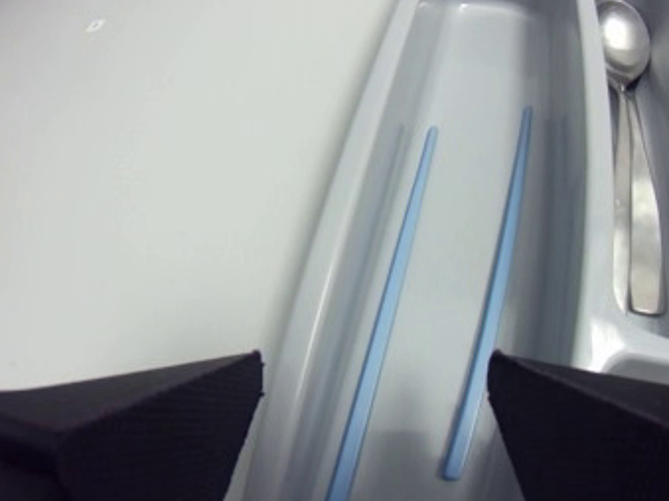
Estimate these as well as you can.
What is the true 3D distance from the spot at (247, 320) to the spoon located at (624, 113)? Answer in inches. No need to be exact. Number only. 8
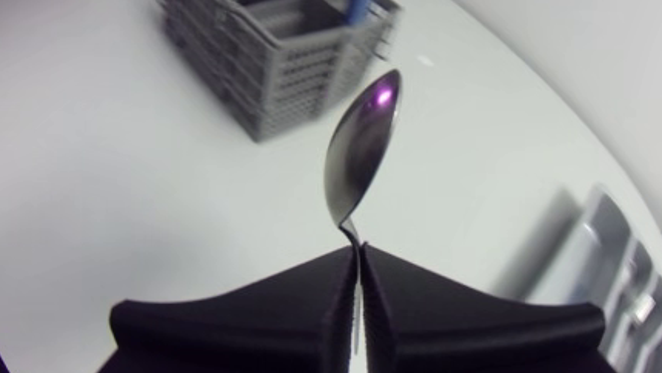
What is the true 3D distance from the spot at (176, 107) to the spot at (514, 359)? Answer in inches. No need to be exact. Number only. 13
